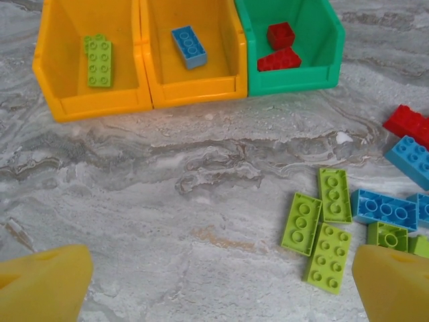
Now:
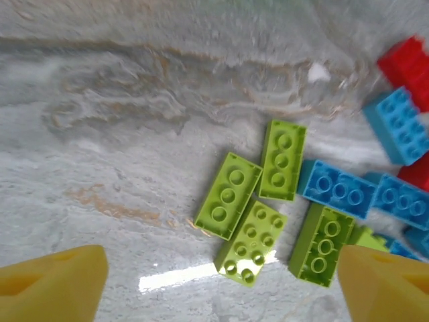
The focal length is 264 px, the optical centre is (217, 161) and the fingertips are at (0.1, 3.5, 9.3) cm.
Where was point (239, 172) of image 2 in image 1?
[305, 205]
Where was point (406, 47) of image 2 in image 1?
[399, 111]
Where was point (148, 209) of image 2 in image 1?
[246, 240]
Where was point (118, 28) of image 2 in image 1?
[214, 133]
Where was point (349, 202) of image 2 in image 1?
[397, 217]
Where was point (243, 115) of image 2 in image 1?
[299, 170]
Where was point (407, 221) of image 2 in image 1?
out of view
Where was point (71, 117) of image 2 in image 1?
[191, 184]
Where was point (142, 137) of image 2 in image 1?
[235, 192]
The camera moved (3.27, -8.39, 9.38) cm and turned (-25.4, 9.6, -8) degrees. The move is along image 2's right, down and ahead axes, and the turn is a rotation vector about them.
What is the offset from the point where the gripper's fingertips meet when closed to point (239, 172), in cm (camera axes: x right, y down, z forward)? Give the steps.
Same point in image 1: (305, 205)
Lens distortion: small
Corrected for the turn = (305, 205) rotated by (25.4, -9.6, 8) degrees = (260, 95)
Parallax in y = 95 − 172 = -77 px
Pixels from centre = 95 − 161 = -66 px
Depth = (focal length × move down − pixels from centre × move ahead) / parallax = (264 × (-8.39) − (-66) × 9.38) / (-77) = (-2214.96 − (-619.08)) / (-77) = -1595.88 / (-77) = 20.7 cm
Right of the camera = (x − centre x) × depth / focal length = (239 − 217) × 20.7 / 264 = 1.7 cm
Down from the camera = (y − centre y) × depth / focal length = (172 − 161) × 20.7 / 264 = 0.9 cm
From the fingertips = (right, down, depth) − fingertips = (1.7, 0.9, 20.7) − (0.1, 3.5, 9.3) = (1.6, -2.6, 11.4) cm
If I closed now, would that point be between the fingertips? no
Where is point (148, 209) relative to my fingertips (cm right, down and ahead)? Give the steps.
Same point in image 1: (246, 240)
Lens distortion: small
Corrected for the turn = (246, 240) rotated by (25.4, -9.6, 8) degrees = (198, 121)
Parallax in y = 121 − 209 = -88 px
Pixels from centre = 121 − 161 = -40 px
Depth = (focal length × move down − pixels from centre × move ahead) / parallax = (264 × (-8.39) − (-40) × 9.38) / (-88) = (-2214.96 − (-375.2)) / (-88) = -1839.76 / (-88) = 20.9 cm
Right of the camera = (x − centre x) × depth / focal length = (148 − 217) × 20.9 / 264 = -5.5 cm
Down from the camera = (y − centre y) × depth / focal length = (209 − 161) × 20.9 / 264 = 3.8 cm
From the fingertips = (right, down, depth) − fingertips = (-5.5, 3.8, 20.9) − (0.1, 3.5, 9.3) = (-5.6, 0.3, 11.6) cm
If I closed now, would that point be between the fingertips? no
